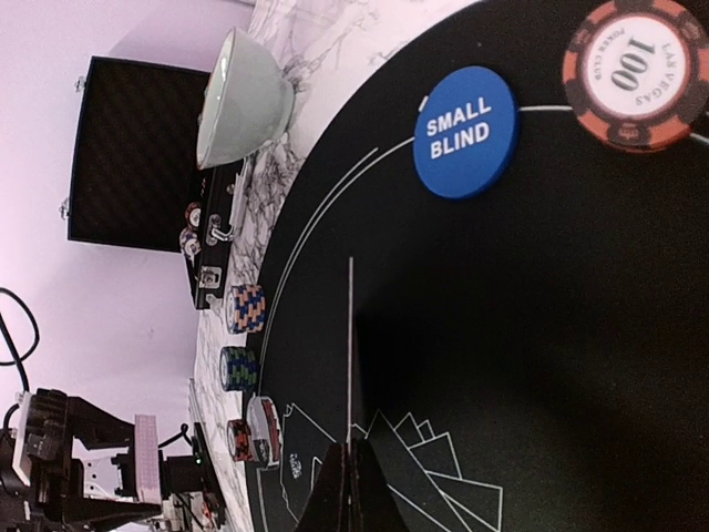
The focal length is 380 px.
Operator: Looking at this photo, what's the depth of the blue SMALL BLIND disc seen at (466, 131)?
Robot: 12.0 cm.
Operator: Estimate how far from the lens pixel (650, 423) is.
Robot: 6.4 cm.
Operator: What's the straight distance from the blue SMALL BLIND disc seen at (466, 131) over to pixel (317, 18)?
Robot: 22.3 cm.
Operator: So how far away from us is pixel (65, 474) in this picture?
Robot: 20.2 cm.
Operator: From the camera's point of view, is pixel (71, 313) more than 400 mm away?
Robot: Yes.
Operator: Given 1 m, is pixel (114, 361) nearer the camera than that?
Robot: Yes.
